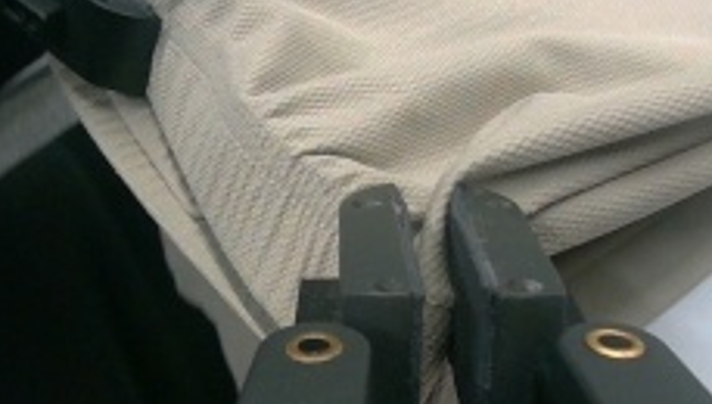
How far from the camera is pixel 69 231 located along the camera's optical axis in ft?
1.047

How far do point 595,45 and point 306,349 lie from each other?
0.111 meters

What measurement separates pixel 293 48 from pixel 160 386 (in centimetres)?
17.7

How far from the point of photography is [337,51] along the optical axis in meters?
0.147

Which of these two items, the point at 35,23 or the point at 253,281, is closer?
the point at 253,281

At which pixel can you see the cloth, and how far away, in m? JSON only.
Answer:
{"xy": [586, 57], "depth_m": 0.149}

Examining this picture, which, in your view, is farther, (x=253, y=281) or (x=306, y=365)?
(x=253, y=281)

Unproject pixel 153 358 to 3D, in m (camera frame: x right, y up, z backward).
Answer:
(-0.082, -0.064, -0.274)

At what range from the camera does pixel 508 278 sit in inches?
3.12

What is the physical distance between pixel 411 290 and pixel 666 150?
74mm

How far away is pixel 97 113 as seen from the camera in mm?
155

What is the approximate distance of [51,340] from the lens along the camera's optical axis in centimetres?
28.6

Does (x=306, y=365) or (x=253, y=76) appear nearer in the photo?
(x=306, y=365)

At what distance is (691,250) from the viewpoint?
0.500 feet

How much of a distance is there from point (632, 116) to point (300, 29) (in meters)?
0.070

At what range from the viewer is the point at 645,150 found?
123 mm

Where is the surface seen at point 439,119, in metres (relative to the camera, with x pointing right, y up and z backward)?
(0.016, 0.016, -0.131)

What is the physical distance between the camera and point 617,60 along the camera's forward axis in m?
0.148
